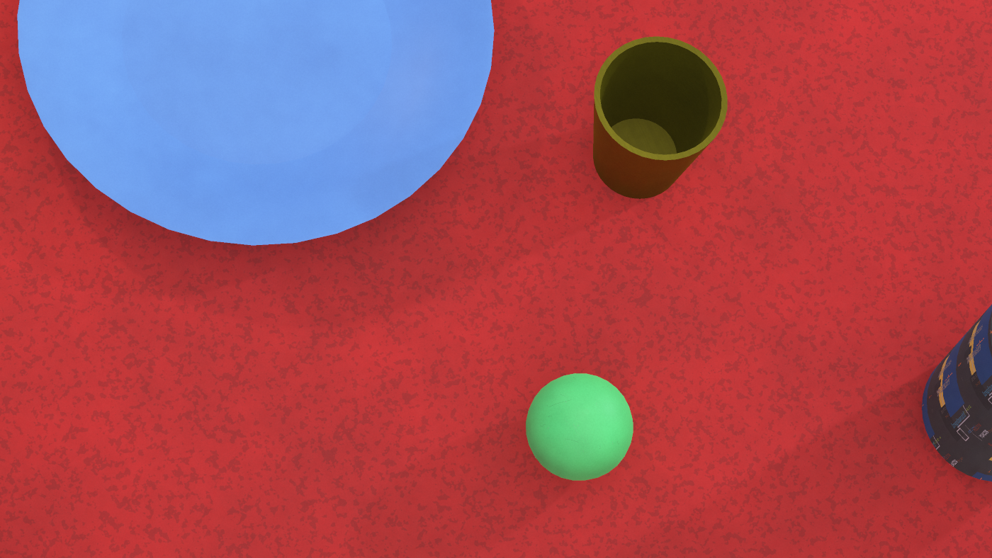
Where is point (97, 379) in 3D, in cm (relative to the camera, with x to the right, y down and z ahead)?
(-19.9, 5.0, 122.6)

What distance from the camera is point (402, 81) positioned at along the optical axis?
1.29 metres

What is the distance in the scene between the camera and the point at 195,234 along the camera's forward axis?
1.23 meters

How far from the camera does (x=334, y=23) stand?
130.0 centimetres

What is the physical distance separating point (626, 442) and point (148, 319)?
0.25m

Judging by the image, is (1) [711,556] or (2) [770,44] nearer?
(1) [711,556]

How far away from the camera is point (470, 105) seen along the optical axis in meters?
1.27

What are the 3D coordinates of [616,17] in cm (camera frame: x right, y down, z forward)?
(6.5, -14.1, 132.2)

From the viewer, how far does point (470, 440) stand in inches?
48.60

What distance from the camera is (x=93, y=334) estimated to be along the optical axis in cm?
123.4

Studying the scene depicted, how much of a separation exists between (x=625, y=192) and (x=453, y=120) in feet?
0.32

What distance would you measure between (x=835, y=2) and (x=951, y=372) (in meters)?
0.24

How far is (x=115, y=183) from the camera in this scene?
4.063 feet

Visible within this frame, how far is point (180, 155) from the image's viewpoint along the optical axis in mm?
1264

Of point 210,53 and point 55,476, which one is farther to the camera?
point 210,53

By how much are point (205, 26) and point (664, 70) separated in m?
0.24
